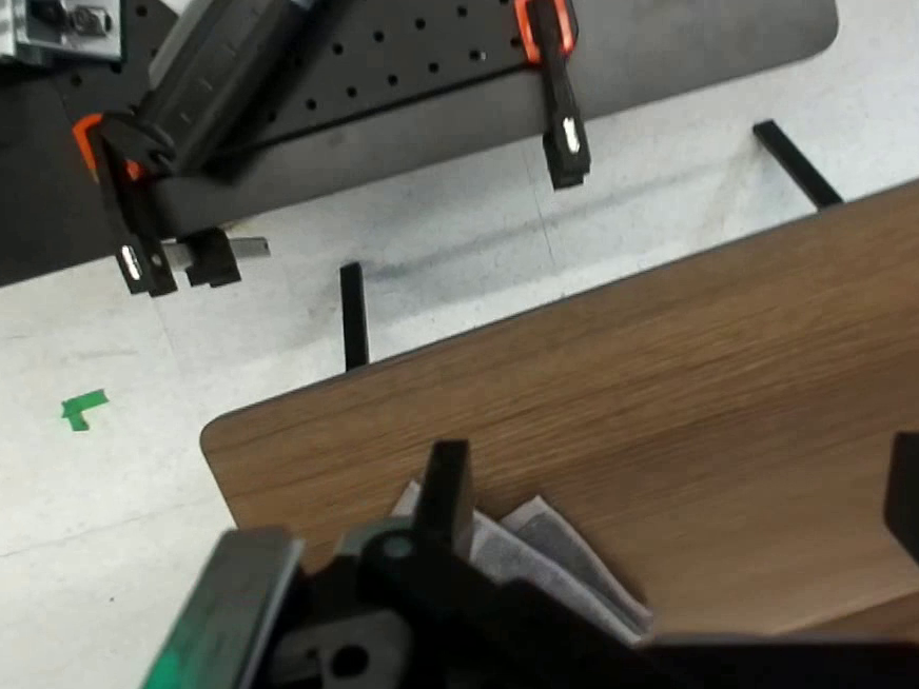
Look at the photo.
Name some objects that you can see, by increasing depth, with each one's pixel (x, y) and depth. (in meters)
1. black orange clamp: [575, 158]; 0.457 m
2. gray cloth: [533, 544]; 0.535 m
3. green tape: [73, 409]; 1.236 m

